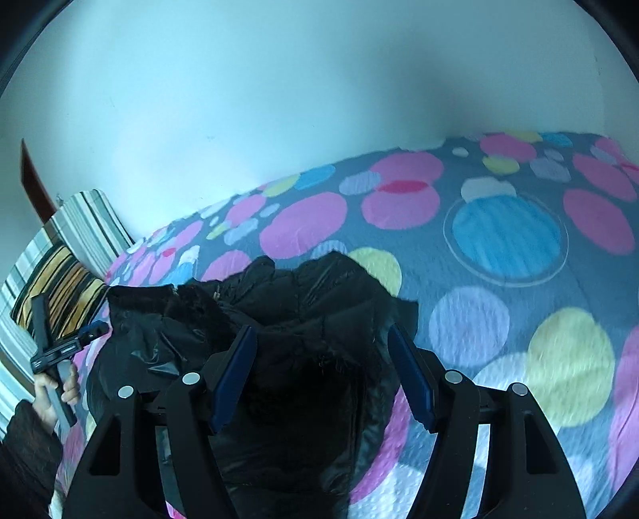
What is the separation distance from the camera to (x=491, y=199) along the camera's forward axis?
0.26m

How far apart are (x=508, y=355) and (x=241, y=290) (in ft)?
0.95

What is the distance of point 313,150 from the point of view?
0.53 m

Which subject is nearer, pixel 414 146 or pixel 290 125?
pixel 414 146

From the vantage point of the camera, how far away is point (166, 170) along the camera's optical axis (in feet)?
2.10

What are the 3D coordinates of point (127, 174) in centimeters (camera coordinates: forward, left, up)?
(67.1, 76.0, 36.1)

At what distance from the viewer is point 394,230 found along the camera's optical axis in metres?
0.30

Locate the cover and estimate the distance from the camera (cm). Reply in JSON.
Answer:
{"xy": [499, 280], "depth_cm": 18.9}

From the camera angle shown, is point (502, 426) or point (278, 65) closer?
point (502, 426)

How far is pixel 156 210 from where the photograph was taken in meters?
0.79

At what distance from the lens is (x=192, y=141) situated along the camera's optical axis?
1.825 feet

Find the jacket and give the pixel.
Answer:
[304,319]

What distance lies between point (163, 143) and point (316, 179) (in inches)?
20.67

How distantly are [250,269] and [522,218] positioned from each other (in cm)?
35.1

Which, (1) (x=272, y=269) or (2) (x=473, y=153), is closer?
(1) (x=272, y=269)

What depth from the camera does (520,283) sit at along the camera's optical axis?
175 millimetres

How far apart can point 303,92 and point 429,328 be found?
512 mm

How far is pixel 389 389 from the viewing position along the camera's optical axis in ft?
0.49

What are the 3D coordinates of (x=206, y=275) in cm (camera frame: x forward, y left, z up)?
(40.6, 21.0, -1.4)
